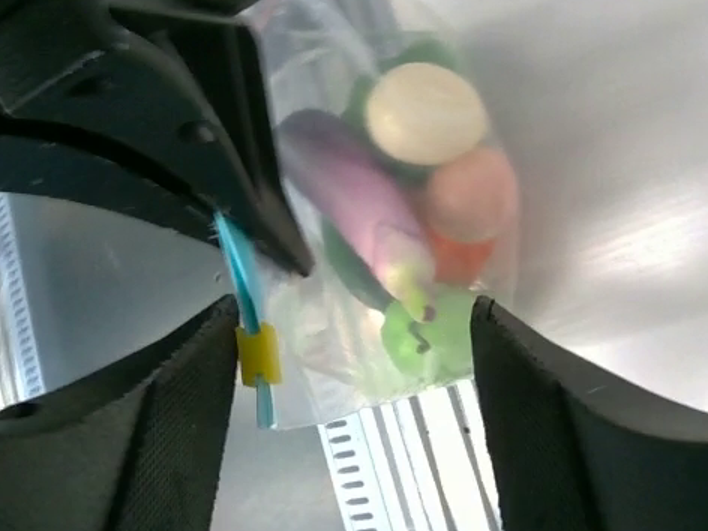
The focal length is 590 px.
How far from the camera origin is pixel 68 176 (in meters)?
0.137

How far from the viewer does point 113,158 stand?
0.450 ft

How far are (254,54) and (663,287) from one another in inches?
10.54

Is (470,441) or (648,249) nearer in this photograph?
(648,249)

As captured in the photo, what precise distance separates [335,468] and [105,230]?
31.5 cm

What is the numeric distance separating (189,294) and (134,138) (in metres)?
0.392

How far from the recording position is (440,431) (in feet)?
1.312

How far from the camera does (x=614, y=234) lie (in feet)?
1.117

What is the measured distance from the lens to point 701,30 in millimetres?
315

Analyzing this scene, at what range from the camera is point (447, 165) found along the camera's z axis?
0.305 meters

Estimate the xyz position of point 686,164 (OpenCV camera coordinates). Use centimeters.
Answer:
(18.5, -5.6, 32.1)

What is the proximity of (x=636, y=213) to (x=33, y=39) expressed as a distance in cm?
32.0

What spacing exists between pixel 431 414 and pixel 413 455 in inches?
1.29

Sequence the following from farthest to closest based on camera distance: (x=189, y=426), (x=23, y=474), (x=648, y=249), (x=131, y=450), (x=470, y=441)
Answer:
(x=470, y=441), (x=648, y=249), (x=189, y=426), (x=131, y=450), (x=23, y=474)

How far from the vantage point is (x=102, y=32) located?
0.336ft

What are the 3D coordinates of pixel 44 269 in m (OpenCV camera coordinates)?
(-0.325, 0.004, 0.613)

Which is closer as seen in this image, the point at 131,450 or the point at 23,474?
the point at 23,474

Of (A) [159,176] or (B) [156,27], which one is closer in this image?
(B) [156,27]

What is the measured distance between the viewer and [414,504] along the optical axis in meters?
0.410

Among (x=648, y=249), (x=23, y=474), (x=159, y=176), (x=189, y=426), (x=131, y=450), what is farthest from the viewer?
(x=648, y=249)

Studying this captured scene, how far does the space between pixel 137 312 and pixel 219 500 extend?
18.2 cm

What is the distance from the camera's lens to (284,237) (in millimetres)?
190

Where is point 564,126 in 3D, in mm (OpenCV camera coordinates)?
(128, -84, 352)
